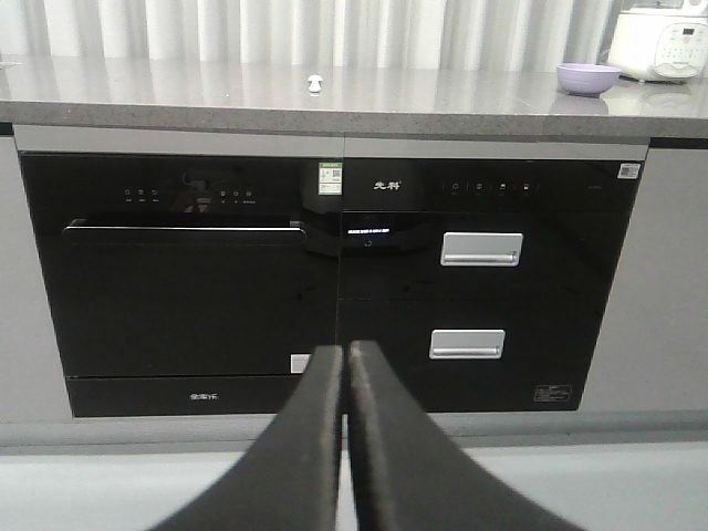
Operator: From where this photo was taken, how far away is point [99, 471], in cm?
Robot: 126.2 cm
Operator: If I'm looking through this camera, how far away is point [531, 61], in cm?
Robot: 163.3 cm
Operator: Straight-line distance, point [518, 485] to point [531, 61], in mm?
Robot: 1153 mm
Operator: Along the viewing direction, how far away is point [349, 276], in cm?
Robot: 114.9 cm
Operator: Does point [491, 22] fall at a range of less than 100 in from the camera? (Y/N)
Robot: Y
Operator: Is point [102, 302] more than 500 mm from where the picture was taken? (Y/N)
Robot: Y
